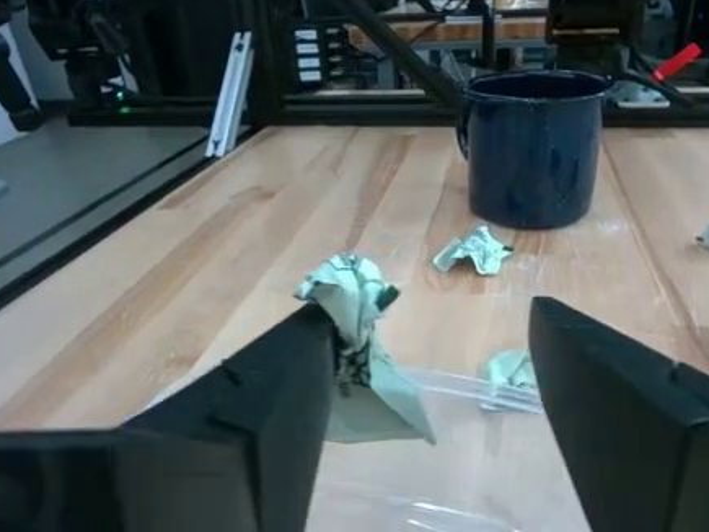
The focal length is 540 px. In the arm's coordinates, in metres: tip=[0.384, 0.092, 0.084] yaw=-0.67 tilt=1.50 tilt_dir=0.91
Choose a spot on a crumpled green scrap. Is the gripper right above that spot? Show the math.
Crumpled green scrap: pixel (349, 297)
Spot straight below the gripper: below the image
Offset right in the image ≈ -0.018 m
Offset up in the image ≈ -0.004 m
Image right, in the arm's axes = (cos(yaw), sin(yaw)) = (cos(-0.67), sin(-0.67)) = (0.784, -0.621)
Image up, in the arm's axes = (-sin(yaw), cos(yaw)) = (0.621, 0.784)
Move = offset right × image right + offset up × image up = -0.018 × (0.784, -0.621) + (-0.004) × (0.621, 0.784) = (-0.017, 0.008) m
Target = tip + move = (0.384, 0.092) + (-0.017, 0.008) = (0.367, 0.100) m
Distance to move = √((-0.017)² + 0.008²) = 0.019 m
Lined up (within 0.02 m)? 0.019 < 0.02, so yes
